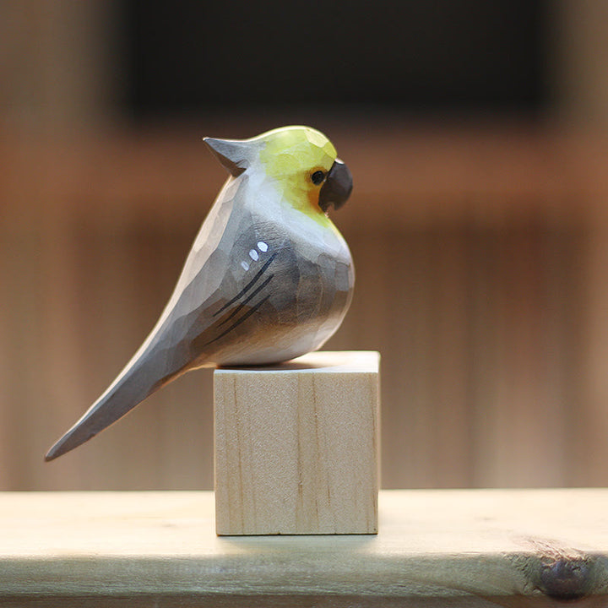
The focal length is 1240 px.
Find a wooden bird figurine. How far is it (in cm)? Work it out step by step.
Pixel: (246, 274)
Edges: (51, 458), (334, 149)
Apparent size = √((334 − 51)² + (458 − 149)²) = 419 px
Real size ≈ 10.2 cm
Distance = focal length × real size ÷ apparent size = 1240 × 10.2 ÷ 419 = 30.2 cm
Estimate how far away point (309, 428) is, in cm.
29.3
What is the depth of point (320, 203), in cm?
32.2
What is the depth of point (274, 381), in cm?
29.4
